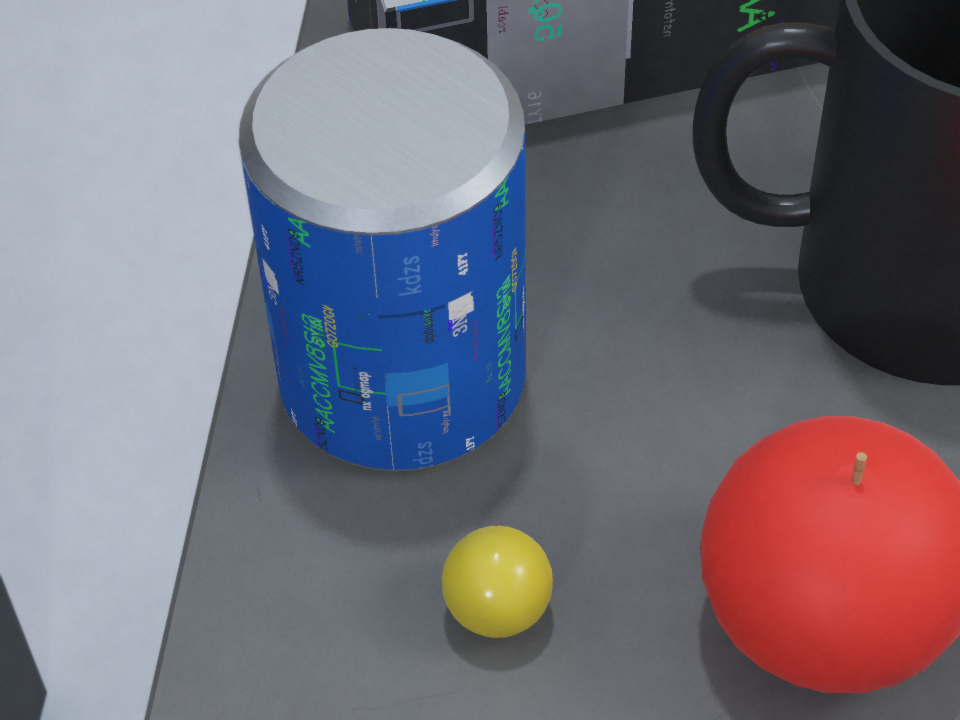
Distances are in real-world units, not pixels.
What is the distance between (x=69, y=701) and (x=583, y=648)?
1.099 m

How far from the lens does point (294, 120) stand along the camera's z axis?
0.504 meters

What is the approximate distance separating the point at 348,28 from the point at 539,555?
0.244 m

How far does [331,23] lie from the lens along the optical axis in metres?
0.690

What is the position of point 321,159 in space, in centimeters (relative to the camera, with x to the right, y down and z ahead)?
(-4.0, -5.1, 49.5)

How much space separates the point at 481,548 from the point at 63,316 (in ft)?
4.410

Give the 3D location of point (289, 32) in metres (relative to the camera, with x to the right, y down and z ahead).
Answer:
(-0.198, -0.340, 2.036)

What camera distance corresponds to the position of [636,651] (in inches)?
20.89

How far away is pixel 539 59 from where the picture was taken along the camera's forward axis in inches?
24.97

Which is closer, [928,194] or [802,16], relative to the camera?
[928,194]

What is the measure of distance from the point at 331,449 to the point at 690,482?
10.4cm

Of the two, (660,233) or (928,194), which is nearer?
(928,194)

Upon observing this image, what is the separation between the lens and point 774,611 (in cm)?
48.3

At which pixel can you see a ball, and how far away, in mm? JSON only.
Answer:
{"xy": [497, 581], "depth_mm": 513}

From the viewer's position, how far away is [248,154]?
500 millimetres

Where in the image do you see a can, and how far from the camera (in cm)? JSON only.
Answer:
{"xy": [391, 244], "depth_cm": 48.8}

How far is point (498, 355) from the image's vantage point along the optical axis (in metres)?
0.545

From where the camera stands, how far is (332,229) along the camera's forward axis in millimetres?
486

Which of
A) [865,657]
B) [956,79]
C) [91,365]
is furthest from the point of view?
[91,365]
